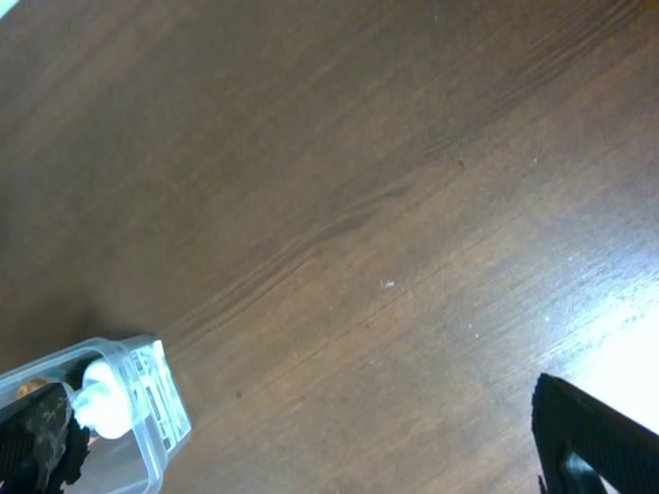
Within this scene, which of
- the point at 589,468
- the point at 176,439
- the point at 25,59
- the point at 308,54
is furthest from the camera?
the point at 25,59

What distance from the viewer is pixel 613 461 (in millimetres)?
71

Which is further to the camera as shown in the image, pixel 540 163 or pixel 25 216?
pixel 25 216

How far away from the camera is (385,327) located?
0.411m

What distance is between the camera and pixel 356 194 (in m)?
0.416

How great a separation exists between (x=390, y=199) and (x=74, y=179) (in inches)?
12.76

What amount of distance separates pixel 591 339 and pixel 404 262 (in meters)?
0.166

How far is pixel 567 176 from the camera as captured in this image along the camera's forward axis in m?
0.401

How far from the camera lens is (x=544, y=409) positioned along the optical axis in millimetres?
89

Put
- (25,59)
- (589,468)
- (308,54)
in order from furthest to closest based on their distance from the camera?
(25,59), (308,54), (589,468)

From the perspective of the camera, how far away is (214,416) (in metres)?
0.423

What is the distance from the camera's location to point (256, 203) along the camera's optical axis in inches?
16.68

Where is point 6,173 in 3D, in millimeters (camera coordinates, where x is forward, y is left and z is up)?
(449, 352, 80)

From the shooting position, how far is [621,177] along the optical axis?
39.7 cm

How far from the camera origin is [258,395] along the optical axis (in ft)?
1.376

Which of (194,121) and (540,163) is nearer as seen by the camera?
(540,163)

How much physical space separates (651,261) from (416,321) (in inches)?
7.72

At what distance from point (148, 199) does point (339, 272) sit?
204mm

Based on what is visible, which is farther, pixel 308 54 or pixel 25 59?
pixel 25 59

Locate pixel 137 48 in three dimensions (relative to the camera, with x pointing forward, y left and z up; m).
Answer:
(0.439, 0.197, 0.205)

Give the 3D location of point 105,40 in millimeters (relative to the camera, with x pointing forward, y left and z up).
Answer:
(442, 235, 217)

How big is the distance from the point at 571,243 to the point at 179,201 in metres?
0.358

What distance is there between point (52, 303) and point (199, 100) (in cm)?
26.2
